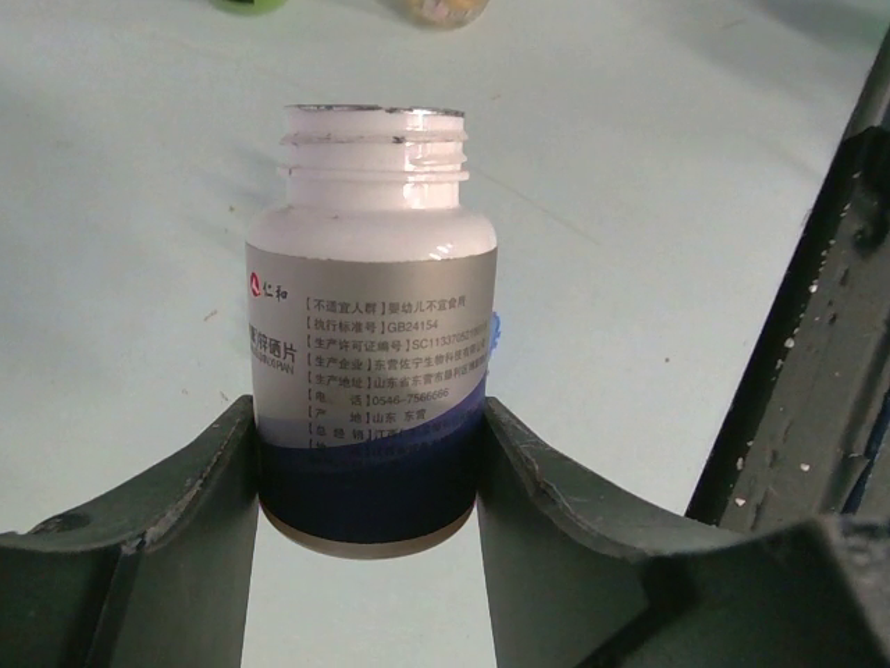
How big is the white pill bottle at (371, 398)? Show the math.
Real span ≈ 8.3 cm
Opposite edges: (371, 106), (371, 557)
Span in the image = 557 - 106 = 451 px
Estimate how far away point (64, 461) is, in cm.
26.0
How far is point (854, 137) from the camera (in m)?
0.317
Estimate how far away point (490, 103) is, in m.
0.299
